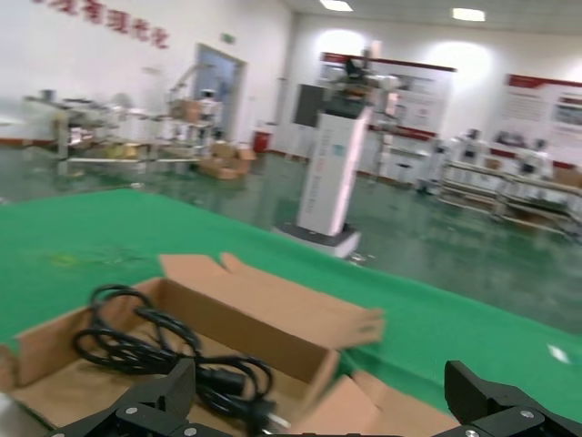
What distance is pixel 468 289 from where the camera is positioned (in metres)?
2.838

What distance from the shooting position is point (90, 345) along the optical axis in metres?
0.363

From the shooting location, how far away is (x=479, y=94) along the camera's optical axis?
19.146 feet

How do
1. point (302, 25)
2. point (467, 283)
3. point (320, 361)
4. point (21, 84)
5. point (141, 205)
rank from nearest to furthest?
1. point (320, 361)
2. point (141, 205)
3. point (467, 283)
4. point (21, 84)
5. point (302, 25)

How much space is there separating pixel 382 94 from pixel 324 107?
0.512m

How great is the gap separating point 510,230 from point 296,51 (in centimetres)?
490.3

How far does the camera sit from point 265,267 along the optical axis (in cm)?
68.1

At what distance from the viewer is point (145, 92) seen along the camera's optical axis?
5.073 m

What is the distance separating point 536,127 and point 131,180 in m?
6.020

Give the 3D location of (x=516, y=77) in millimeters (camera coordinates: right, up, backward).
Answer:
(3557, 2276, -5617)

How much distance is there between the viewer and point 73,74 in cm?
427.6

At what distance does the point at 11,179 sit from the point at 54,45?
1761mm

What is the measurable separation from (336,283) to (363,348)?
0.635ft

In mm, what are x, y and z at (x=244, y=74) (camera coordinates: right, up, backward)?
(-872, 2618, -6355)

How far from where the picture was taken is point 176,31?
5.179 metres

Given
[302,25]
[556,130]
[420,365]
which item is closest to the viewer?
[420,365]

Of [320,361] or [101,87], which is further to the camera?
[101,87]

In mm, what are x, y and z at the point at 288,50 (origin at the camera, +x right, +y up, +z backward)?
(-82, 3313, -6913)

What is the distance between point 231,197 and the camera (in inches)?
163.54

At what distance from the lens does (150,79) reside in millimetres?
5071

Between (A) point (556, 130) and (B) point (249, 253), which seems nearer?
(B) point (249, 253)

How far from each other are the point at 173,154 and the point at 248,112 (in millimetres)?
2110

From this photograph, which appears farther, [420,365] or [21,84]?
[21,84]
